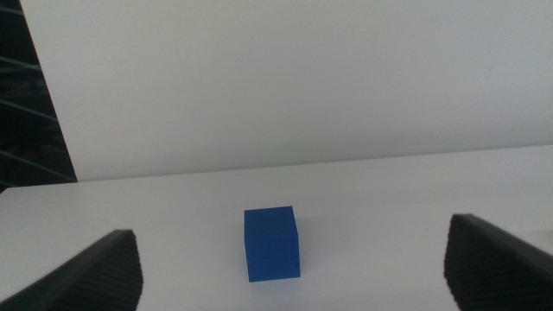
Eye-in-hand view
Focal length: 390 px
(1) i need the depth for the spot at column 79, row 211
Reply in plain English.
Solution: The camera is 50.4 cm from the spot at column 79, row 211.
(2) distance camera the spot at column 466, row 53
Reply in plain English.
Solution: About 58.5 cm.
(3) Tell me the distance from the viewpoint to the spot at column 354, row 290. Reply in plain English.
Solution: It's roughly 36.0 cm from the lens.
(4) Guess how far the spot at column 423, row 199 is from the lens. Reply in plain English.
Solution: Close to 48.9 cm.
(5) Depth estimate for the spot at column 241, row 82, please. Reply in plain English.
Solution: I'd say 57.6 cm.
(6) The spot at column 303, row 123 — depth? Reply in plain English.
Solution: It's 61.2 cm away.
